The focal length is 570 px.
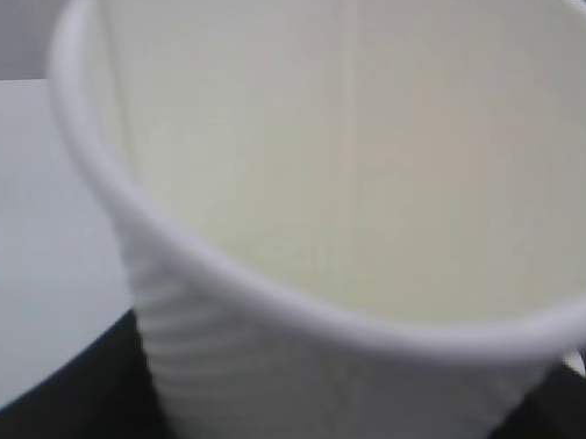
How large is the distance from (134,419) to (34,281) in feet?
1.01

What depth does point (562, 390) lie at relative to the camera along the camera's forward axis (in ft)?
0.23

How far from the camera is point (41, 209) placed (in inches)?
16.19

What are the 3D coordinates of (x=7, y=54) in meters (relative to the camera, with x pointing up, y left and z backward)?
(0.218, 0.375, -0.751)

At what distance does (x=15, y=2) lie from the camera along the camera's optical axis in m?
0.72

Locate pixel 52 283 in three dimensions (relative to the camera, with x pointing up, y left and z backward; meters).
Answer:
(-0.039, 0.146, -0.355)

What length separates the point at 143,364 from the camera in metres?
0.08

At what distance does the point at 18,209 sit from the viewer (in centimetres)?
41.1

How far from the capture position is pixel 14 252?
0.38 metres

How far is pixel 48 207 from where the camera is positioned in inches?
16.24

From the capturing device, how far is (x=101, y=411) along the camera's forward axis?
0.228ft

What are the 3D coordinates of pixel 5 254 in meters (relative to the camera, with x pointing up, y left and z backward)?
(-0.022, 0.184, -0.374)

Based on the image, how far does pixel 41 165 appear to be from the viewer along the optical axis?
454 mm

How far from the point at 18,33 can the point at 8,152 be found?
0.36 metres
